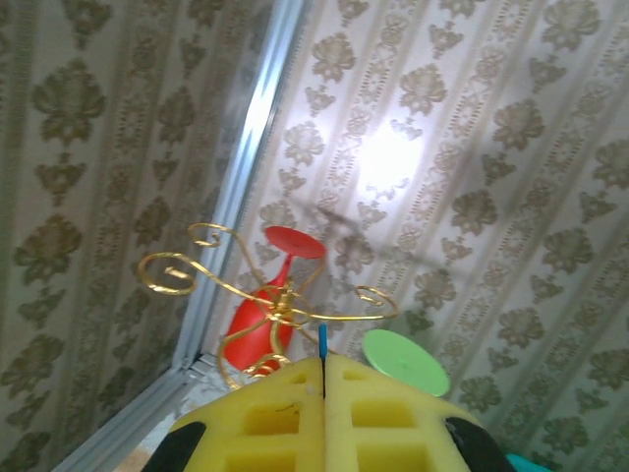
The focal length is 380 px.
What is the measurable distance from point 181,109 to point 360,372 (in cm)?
43.7

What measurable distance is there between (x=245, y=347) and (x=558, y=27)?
0.57 m

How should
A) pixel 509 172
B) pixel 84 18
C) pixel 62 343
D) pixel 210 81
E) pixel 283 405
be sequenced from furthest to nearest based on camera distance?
pixel 509 172
pixel 210 81
pixel 62 343
pixel 84 18
pixel 283 405

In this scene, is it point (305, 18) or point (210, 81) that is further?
point (305, 18)

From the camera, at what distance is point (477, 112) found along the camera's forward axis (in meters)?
0.54

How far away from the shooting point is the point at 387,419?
0.07 meters

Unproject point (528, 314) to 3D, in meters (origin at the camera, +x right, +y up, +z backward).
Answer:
(0.323, -0.119, -0.583)

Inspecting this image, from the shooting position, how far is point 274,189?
2.116ft

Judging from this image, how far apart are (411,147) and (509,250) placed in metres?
0.21

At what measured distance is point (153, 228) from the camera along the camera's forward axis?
492 millimetres

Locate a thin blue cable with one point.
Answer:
[322, 345]

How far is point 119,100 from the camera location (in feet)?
1.16

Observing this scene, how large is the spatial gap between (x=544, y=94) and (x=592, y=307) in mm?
314

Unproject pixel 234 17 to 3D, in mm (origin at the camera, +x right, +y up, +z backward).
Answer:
(-102, 268, -463)

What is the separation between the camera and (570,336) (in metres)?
0.57

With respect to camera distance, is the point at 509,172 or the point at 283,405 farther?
the point at 509,172

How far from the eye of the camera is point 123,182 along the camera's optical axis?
40.5cm

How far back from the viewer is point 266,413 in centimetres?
7.2
